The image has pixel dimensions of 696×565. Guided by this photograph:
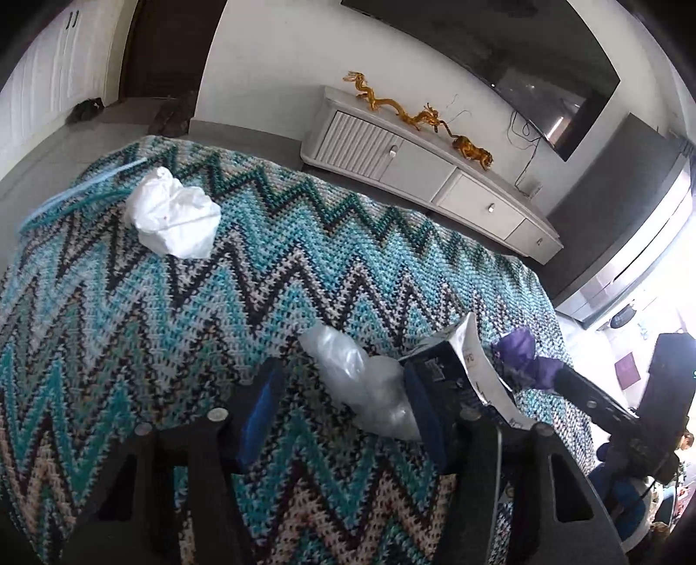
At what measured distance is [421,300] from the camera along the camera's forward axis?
0.197m

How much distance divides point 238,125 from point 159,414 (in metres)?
1.369

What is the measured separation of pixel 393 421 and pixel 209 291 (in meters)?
0.114

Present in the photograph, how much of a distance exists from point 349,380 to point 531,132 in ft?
5.779

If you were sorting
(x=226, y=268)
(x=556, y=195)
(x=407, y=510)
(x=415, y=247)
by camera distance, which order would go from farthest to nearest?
(x=556, y=195) > (x=415, y=247) > (x=226, y=268) > (x=407, y=510)

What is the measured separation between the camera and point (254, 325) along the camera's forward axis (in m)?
0.132

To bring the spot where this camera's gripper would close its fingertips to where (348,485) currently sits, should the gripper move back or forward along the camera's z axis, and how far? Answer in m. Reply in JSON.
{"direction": "back", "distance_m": 0.029}

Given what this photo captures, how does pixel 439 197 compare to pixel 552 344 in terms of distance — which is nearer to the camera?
pixel 552 344

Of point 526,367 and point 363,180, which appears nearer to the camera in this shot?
point 526,367

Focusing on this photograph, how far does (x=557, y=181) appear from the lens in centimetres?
133.4

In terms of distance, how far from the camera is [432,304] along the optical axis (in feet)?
0.658

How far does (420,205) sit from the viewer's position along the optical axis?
1.315 m

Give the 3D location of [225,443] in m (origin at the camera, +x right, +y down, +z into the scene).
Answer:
(-0.035, 0.044, 0.064)

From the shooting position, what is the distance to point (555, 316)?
31.4 cm

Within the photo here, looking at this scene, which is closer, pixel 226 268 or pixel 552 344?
pixel 226 268

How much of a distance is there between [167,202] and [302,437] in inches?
5.47

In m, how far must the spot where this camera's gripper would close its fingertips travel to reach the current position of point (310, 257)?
0.077

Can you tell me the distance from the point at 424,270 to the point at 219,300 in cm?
16.5

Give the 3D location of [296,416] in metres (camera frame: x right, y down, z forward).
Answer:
(-0.022, 0.058, 0.114)

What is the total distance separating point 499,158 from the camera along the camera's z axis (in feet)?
4.070

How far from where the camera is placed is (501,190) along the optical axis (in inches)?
44.50

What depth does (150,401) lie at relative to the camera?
0.086 m

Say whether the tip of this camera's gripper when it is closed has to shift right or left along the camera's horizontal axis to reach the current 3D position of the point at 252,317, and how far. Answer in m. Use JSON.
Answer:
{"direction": "left", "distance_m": 0.048}

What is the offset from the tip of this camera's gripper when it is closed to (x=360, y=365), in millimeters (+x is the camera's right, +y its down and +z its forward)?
(8, -1, -8)

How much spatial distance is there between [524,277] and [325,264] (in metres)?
0.308

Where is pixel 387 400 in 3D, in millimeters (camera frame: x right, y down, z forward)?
(20, 49, 115)

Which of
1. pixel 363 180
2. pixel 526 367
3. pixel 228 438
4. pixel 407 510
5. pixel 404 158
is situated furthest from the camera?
pixel 363 180
